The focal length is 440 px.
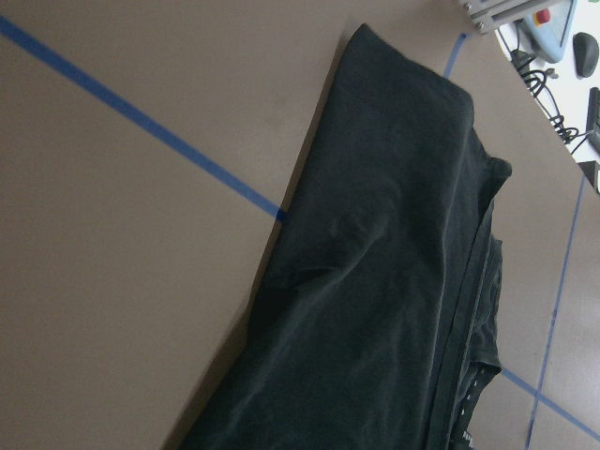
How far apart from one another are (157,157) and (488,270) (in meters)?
0.424

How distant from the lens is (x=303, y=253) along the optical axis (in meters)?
0.375

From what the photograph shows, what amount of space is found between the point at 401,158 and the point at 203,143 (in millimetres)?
209

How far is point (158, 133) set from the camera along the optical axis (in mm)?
306

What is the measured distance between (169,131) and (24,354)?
168 millimetres

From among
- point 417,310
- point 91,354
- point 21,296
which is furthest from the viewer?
point 417,310

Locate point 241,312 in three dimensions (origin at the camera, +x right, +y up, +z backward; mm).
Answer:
(-46, -67, -341)

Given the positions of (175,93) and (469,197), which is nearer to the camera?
(175,93)

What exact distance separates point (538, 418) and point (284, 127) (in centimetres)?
57.7

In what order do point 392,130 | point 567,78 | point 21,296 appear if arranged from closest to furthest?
point 21,296 < point 392,130 < point 567,78

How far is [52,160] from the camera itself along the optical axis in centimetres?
26.5

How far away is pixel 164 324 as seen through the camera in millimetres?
304

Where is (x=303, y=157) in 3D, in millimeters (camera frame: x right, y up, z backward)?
(2, 61, -383)

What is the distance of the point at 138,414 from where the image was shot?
0.951ft

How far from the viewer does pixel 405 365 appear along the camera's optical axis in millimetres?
453

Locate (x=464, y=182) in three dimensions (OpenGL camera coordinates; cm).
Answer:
(19.9, 5.5, -53.0)

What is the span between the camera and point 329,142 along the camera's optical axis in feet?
1.296

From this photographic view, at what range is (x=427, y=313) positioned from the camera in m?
0.471

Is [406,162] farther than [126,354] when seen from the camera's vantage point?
Yes

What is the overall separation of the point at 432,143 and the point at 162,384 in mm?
333

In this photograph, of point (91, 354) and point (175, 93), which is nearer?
point (91, 354)

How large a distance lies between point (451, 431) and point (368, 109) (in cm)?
37.2

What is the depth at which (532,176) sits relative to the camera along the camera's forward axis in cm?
64.9
